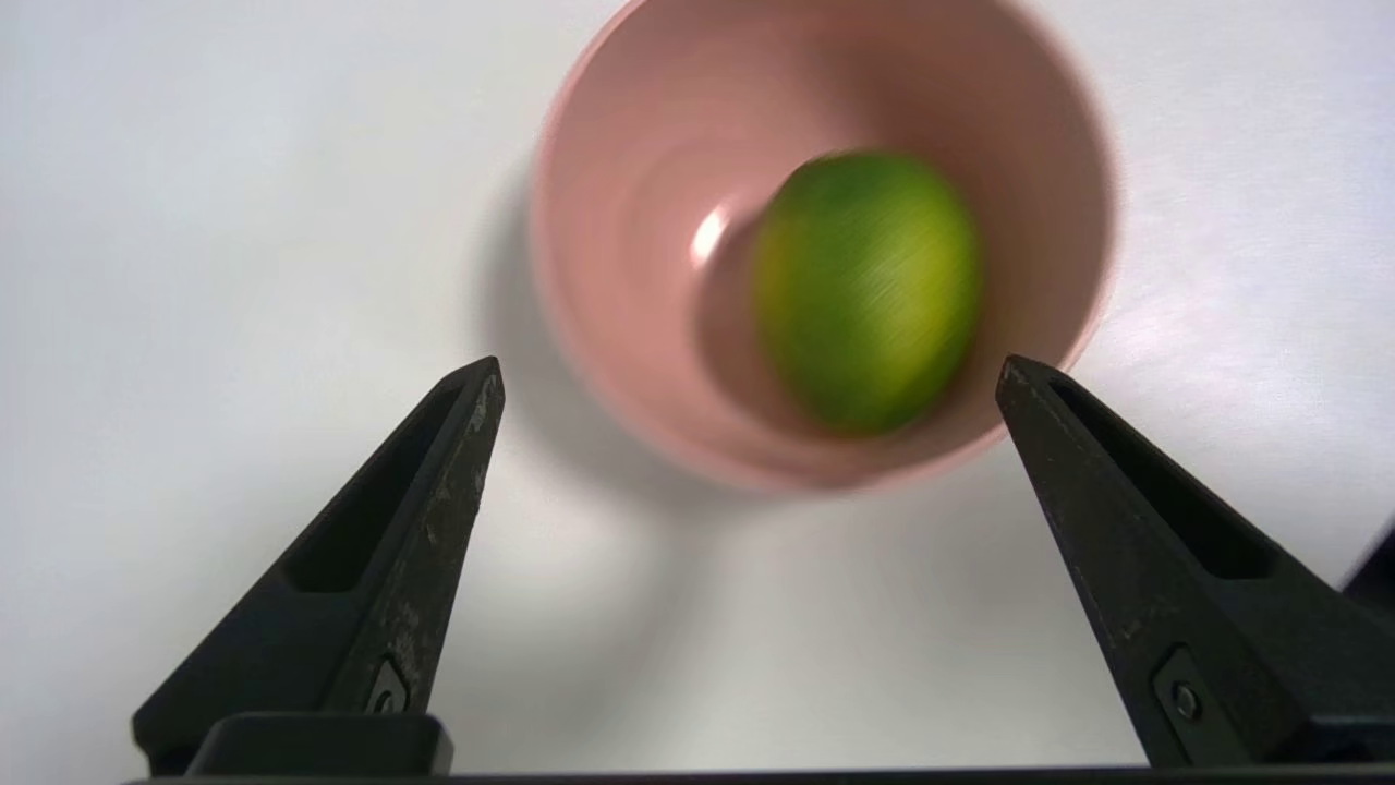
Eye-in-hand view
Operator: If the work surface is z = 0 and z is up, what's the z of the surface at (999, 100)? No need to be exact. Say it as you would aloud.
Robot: Five centimetres
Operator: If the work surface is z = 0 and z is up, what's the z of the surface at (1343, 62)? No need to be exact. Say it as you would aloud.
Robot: Zero centimetres
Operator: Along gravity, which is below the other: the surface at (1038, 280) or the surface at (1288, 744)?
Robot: The surface at (1038, 280)
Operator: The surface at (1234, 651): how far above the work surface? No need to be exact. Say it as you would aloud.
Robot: Seventeen centimetres
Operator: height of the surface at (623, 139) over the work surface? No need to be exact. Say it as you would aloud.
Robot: Four centimetres
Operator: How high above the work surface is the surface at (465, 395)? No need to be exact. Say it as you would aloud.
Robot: Fourteen centimetres
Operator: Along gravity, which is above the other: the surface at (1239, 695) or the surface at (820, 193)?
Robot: The surface at (1239, 695)
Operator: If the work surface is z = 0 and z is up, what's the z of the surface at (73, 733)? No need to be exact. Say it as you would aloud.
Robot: Zero centimetres
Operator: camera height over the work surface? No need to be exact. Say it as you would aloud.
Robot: Twenty-five centimetres
